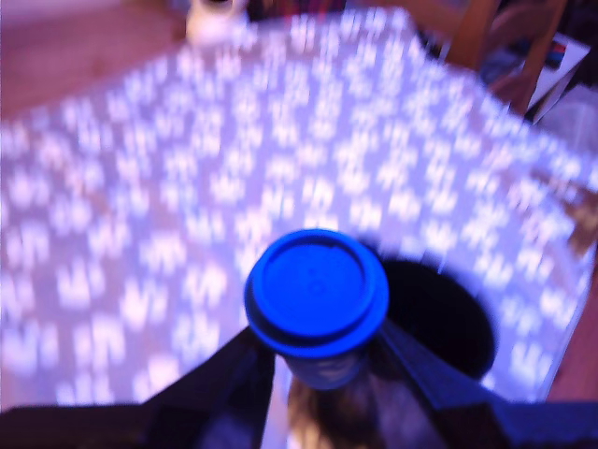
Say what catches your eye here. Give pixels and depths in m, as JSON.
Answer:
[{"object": "coffee cup", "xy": [318, 290], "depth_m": 0.099}]

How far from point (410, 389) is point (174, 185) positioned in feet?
1.106

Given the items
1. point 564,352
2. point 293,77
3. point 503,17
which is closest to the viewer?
point 564,352

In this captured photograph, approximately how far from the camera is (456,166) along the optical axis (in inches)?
18.16

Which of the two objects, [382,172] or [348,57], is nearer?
[382,172]

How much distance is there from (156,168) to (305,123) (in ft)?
0.571

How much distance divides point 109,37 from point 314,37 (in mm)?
262

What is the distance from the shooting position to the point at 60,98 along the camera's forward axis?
44.2 centimetres

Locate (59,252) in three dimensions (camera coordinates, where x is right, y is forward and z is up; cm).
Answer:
(-18.3, 32.0, -1.8)

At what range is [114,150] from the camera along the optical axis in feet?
1.316

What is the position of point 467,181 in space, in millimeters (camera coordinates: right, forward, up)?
(175, 447, 50)

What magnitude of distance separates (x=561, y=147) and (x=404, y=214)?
26.1 cm

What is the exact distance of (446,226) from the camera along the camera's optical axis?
0.399 meters

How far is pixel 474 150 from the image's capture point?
48.6 cm

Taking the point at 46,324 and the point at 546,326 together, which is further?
the point at 546,326

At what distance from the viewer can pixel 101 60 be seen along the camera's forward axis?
50.2 cm

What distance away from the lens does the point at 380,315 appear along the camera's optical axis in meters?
0.098

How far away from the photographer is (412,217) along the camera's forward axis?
1.312 ft
